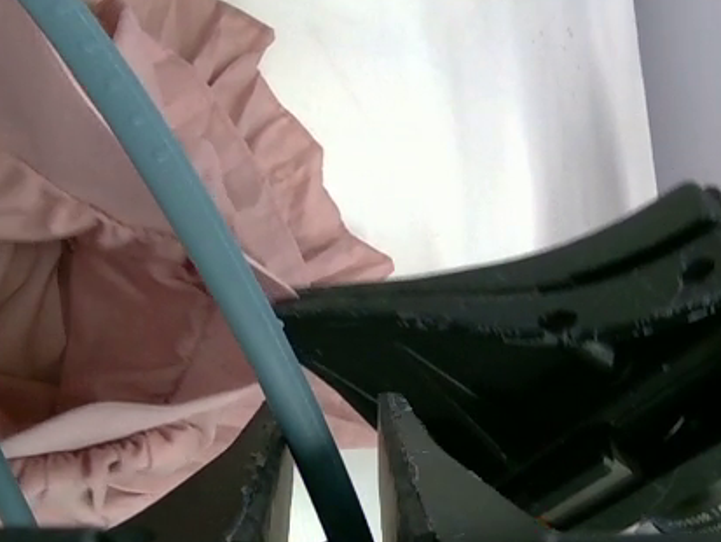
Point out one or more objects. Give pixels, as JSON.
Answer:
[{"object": "hanger", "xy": [199, 240]}]

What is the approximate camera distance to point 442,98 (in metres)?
0.537

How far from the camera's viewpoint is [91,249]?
270 millimetres

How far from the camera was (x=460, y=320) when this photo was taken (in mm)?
172

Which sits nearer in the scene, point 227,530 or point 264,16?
point 227,530

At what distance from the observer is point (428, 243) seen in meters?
0.497

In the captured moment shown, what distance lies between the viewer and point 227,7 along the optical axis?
0.385 m

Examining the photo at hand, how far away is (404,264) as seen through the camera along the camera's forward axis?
47.5cm

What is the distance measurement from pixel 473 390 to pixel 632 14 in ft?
2.652

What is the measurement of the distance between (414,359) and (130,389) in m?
0.141

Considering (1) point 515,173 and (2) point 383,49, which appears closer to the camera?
(2) point 383,49

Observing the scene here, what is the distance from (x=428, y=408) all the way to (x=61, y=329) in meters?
0.167

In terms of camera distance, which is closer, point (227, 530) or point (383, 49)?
point (227, 530)

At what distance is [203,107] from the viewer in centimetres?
33.4

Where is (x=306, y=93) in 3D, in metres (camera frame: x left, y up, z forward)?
(0.035, 0.111, 0.433)

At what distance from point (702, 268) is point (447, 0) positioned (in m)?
0.459

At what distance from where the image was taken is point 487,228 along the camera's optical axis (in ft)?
1.817

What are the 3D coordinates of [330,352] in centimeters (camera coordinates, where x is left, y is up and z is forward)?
(0.8, -2.2, 18.8)
